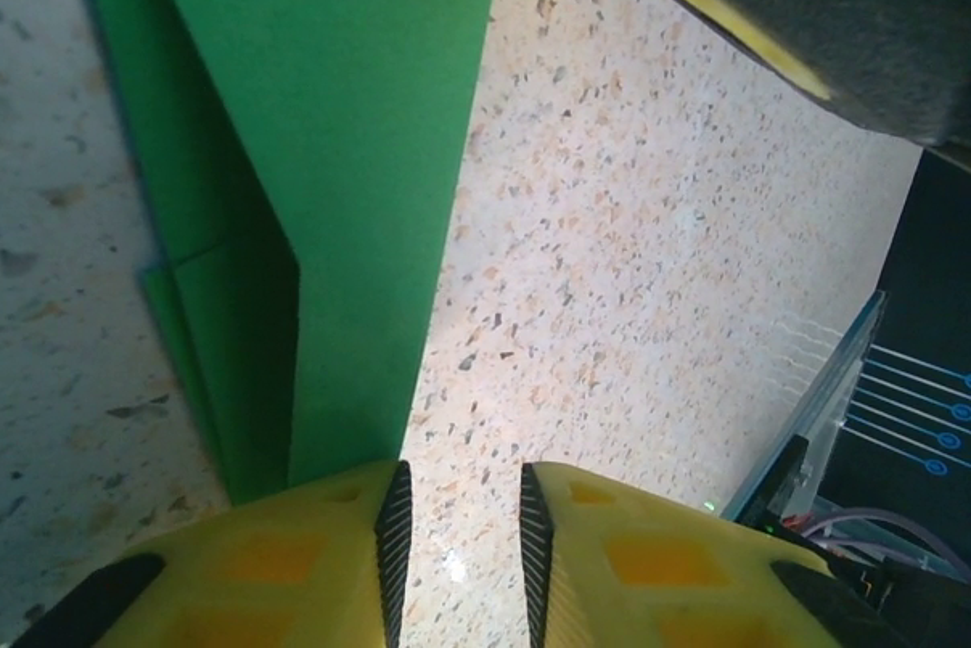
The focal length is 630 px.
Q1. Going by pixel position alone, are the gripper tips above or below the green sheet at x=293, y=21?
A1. Below

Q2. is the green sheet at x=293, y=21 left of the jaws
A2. Yes

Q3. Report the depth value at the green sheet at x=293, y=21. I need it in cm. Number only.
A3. 6.8

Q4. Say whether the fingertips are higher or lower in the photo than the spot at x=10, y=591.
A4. Higher

